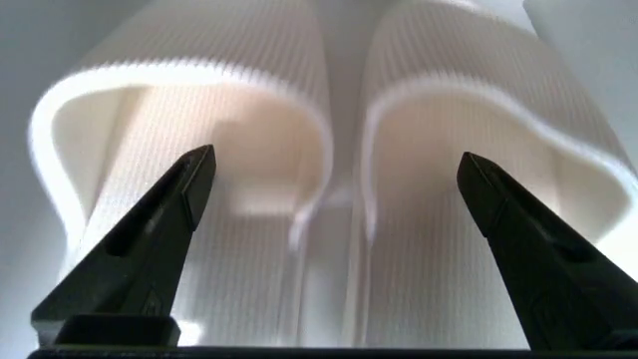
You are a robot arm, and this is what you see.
Tell me if point (622, 121) is nearer to the camera than 30cm. (yes/no)
=> Yes
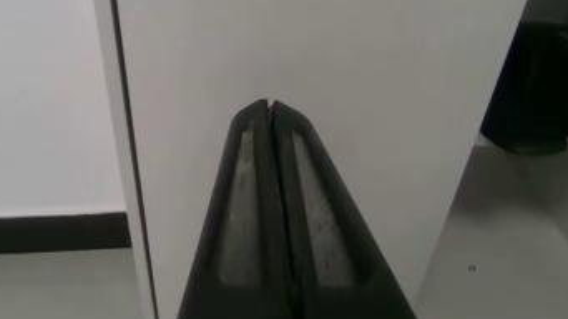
Tell me if point (17, 10) is nearer to the camera than 20cm. (yes/no)
=> No
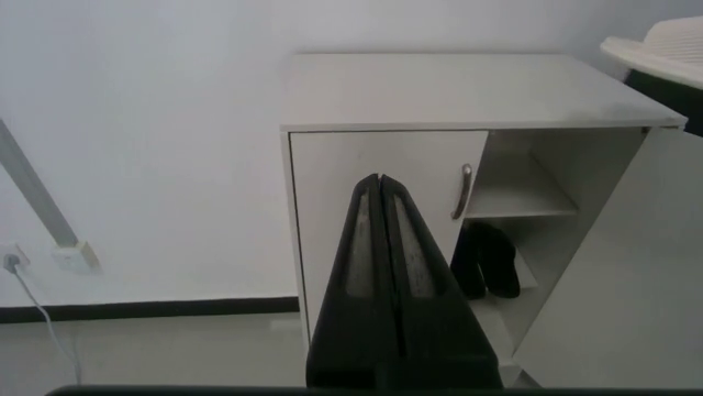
Tell me if point (120, 222) is nearer to the camera than 100cm. (yes/no)
=> Yes
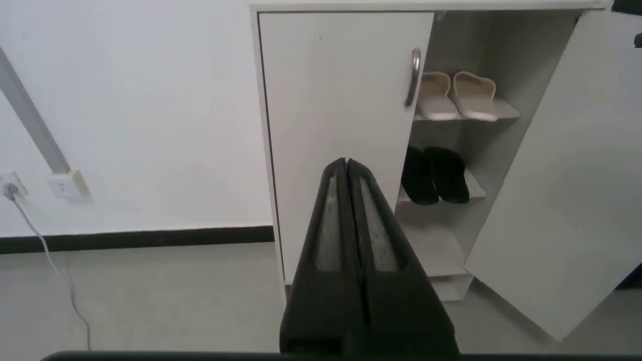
Tell me if the closed door at (341, 110) is nearer to the camera than 100cm. (yes/no)
=> Yes
